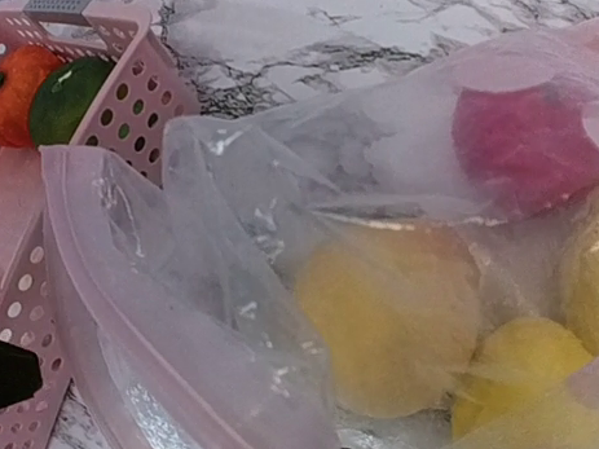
> Along the optical axis, what's the offset from the spot at pixel column 516, row 412 to the spot at pixel column 7, row 290, in m? Answer in a sentence.
With the spot at pixel column 516, row 412 set to zero depth, the spot at pixel column 7, row 290 sits at 0.024 m.
> Along the optical axis, what's the offset from the spot at pixel column 133, row 155 to the spot at pixel column 29, row 56, in m? Answer in a sentence.
With the spot at pixel column 133, row 155 set to zero depth, the spot at pixel column 29, row 56 sits at 0.041 m.
> Along the viewing direction, how far away is the spot at pixel column 303, row 238, in m? Answer in a sentence.
From the viewpoint of this photo, the spot at pixel column 303, row 238 is 0.225 m away.
> Give me the range from the camera to the spot at pixel column 5, row 118. [m] Answer in a sentence.
The distance between the camera and the spot at pixel column 5, row 118 comes out to 0.262 m.
